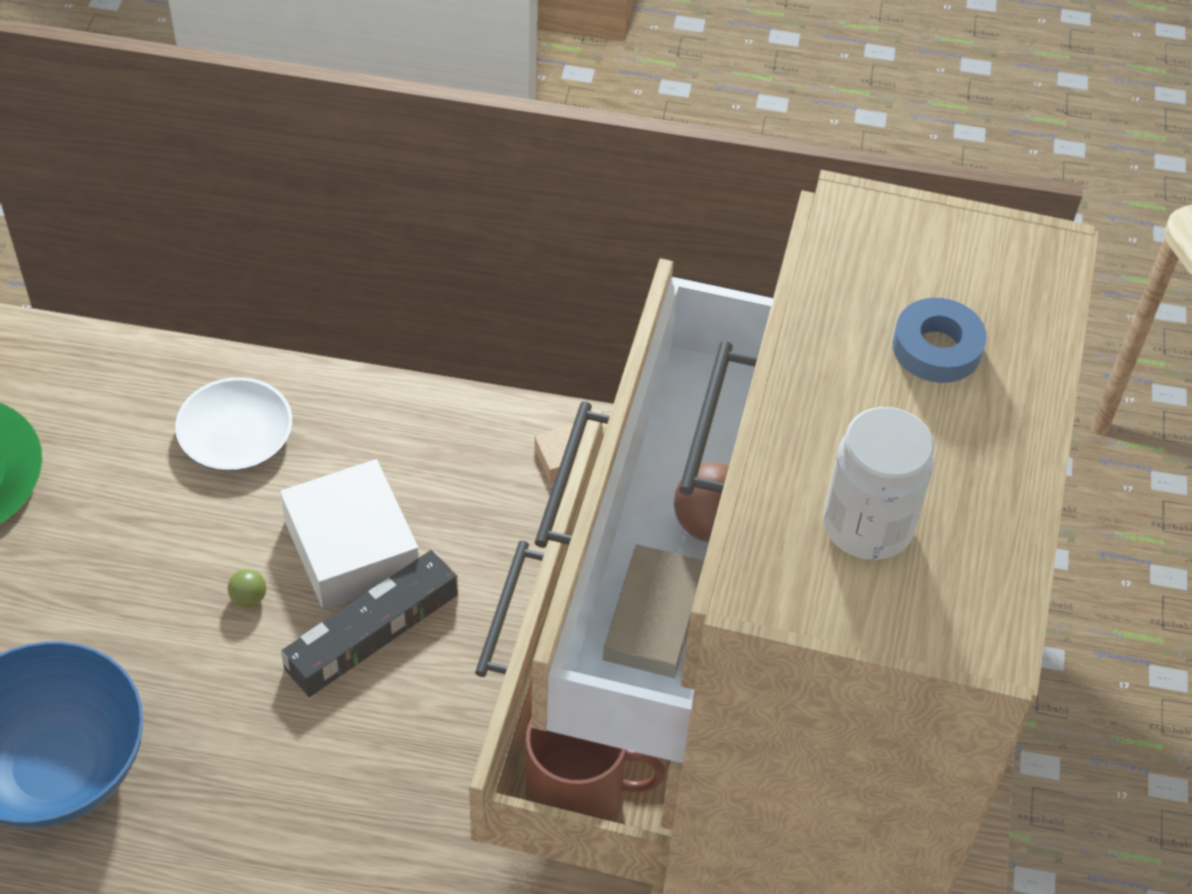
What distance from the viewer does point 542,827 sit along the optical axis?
167.2cm

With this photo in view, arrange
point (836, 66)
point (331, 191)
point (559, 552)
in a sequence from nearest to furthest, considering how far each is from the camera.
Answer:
point (559, 552), point (331, 191), point (836, 66)

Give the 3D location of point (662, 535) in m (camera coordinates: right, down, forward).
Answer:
(0.056, 0.075, 1.643)

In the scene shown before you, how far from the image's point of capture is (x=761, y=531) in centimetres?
137.0

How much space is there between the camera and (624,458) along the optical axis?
5.208ft

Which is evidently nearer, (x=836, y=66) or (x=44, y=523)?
(x=44, y=523)

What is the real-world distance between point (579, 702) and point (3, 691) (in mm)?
702

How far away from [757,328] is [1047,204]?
0.619 meters

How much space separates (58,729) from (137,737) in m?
0.107

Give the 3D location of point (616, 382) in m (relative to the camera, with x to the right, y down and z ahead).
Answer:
(0.027, -0.085, 2.583)

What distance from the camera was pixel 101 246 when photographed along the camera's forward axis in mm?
2550

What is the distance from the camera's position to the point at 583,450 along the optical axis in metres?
1.857

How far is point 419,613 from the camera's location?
78.41 inches

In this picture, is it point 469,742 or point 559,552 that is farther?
point 469,742

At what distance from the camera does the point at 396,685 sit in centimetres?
195.9

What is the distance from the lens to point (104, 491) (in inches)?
82.21

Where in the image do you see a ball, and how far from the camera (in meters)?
[246,588], 1.978 meters

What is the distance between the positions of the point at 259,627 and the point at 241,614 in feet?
0.082
